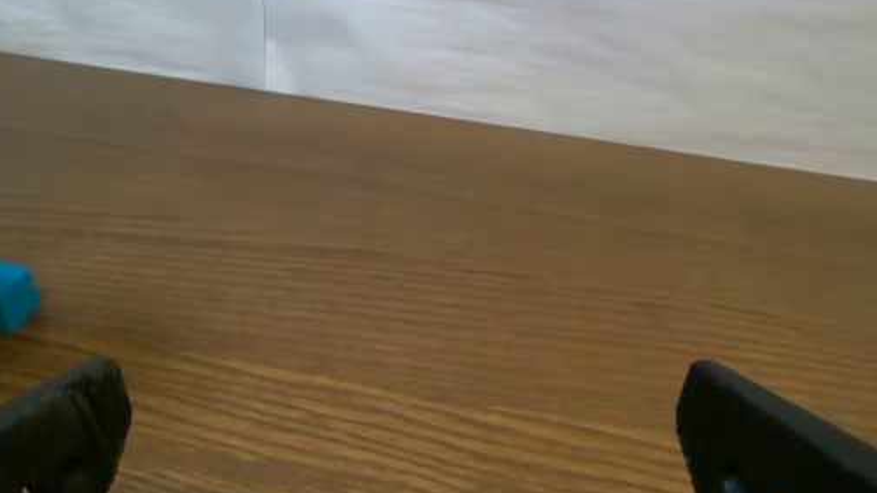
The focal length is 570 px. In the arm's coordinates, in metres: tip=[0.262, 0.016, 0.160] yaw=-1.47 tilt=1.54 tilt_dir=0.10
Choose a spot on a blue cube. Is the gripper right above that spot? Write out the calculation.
Blue cube: pixel (0, 294)
Spot straight below the gripper: below the picture
Offset right in the picture ~ -0.211 m
Offset up in the picture ~ 0.170 m
Picture right, in the arm's axes = (cos(yaw), sin(yaw)) = (cos(-1.47), sin(-1.47)) = (0.101, -0.995)
Picture up, in the arm's axes = (-sin(yaw), cos(yaw)) = (0.995, 0.101)
Move = offset right * picture right + offset up * picture up = -0.211 * (0.101, -0.995) + 0.170 * (0.995, 0.101) = (0.148, 0.227) m
New position = tip + move = (0.262, 0.016) + (0.148, 0.227) = (0.410, 0.243) m
Length of the move = sqrt(0.148**2 + 0.227**2) = 0.271 m
Lined up (within 0.02 m)? 0.271 >= 0.02, so no
